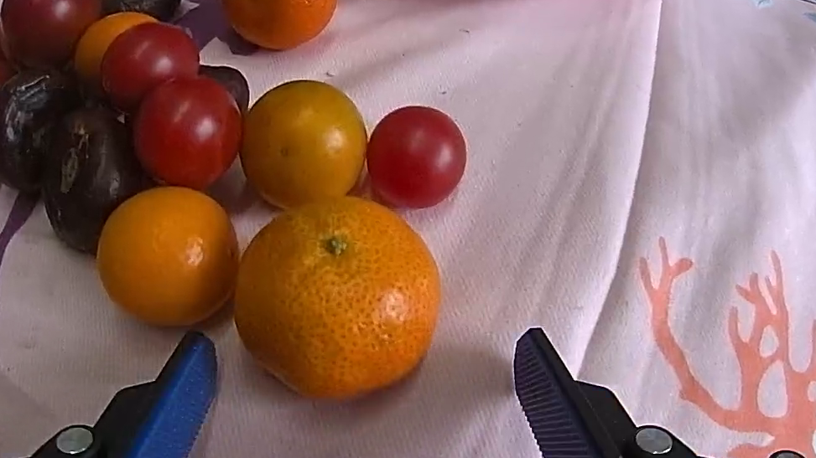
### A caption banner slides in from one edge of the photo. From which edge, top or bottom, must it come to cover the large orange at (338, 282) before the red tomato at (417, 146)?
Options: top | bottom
bottom

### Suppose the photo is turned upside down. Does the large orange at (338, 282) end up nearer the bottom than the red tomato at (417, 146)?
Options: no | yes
no

